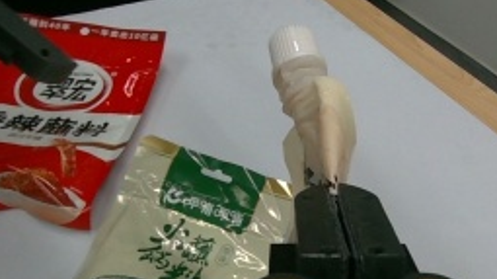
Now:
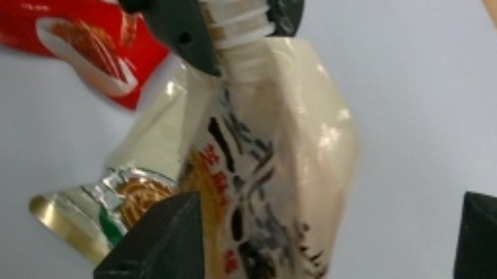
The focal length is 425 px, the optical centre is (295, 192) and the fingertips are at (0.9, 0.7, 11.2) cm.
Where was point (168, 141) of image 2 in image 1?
[125, 245]
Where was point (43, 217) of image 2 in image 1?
out of view
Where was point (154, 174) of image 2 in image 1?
[118, 278]
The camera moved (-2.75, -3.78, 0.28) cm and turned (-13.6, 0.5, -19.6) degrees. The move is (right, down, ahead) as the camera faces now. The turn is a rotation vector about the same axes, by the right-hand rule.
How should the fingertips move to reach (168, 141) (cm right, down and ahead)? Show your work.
Match in image 1: (125, 245)
Lens distortion: small
With the camera's turn undone = (125, 245) rotated by (13.6, -0.5, 19.6) degrees = (127, 84)
Disparity in y = 84 - 141 = -57 px
Pixels from centre = 84 - 192 = -108 px
Depth = (focal length * move down - pixels from centre * move ahead) / disparity = (425 * (-3.78) - (-108) * 0.28) / (-57) = (-1606.5 - (-30.24)) / (-57) = -1576.26 / (-57) = 27.7 cm
Right of the camera = (x - centre x) * depth / focal length = (168 - 295) * 27.7 / 425 = -8.3 cm
Down from the camera = (y - centre y) * depth / focal length = (141 - 192) * 27.7 / 425 = -3.3 cm
Offset = (right, down, depth) - fingertips = (-8.3, -3.3, 27.7) - (0.9, 0.7, 11.2) = (-9.2, -4.0, 16.5) cm
Would closing now pinch that exact spot? no
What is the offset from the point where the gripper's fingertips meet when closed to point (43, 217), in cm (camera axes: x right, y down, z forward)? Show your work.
Match in image 1: out of view, so can't triangulate
Depth by eye ~ 23.9 cm
Right of the camera = (x - centre x) * depth / focal length = (43 - 295) * 23.9 / 425 = -14.2 cm
Down from the camera = (y - centre y) * depth / focal length = (217 - 192) * 23.9 / 425 = 1.4 cm
Offset = (right, down, depth) - fingertips = (-14.2, 1.4, 23.9) - (0.9, 0.7, 11.2) = (-15.1, 0.7, 12.7) cm
Would closing now pinch that exact spot? no
